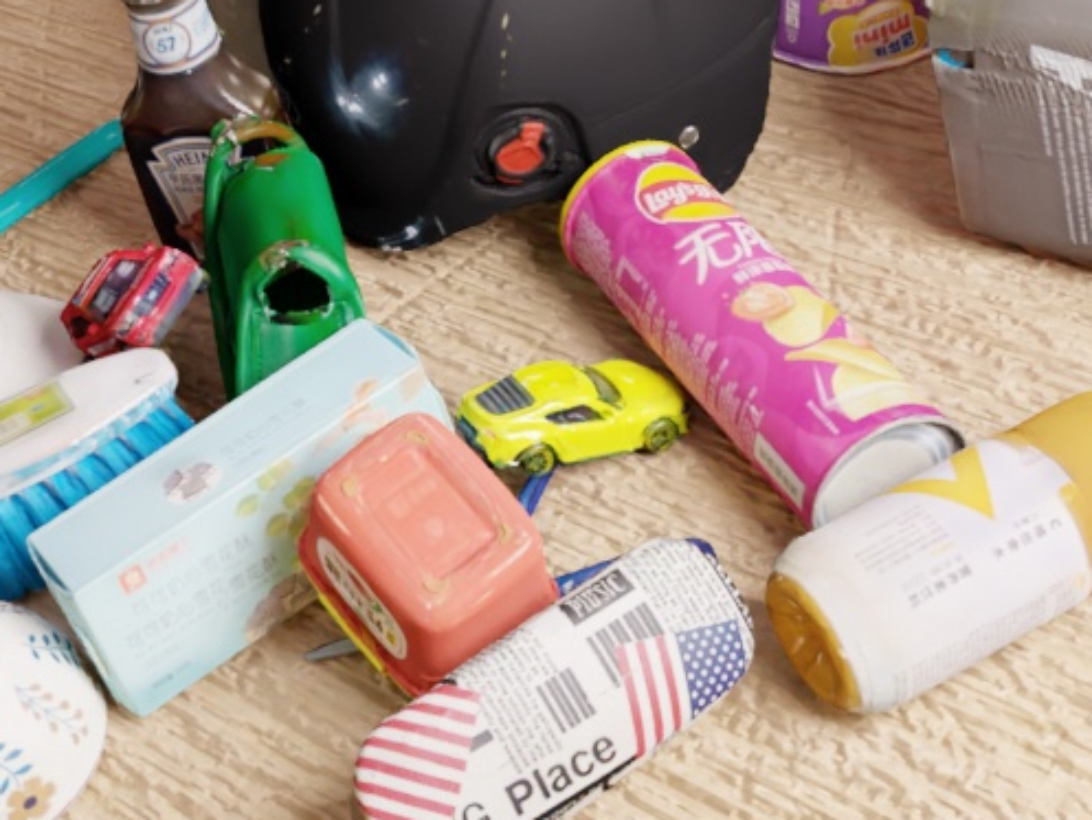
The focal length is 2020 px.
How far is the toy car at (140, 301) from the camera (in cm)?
93.3
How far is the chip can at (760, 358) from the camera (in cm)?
84.5
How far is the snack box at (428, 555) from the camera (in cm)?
76.4
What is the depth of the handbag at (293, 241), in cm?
90.5
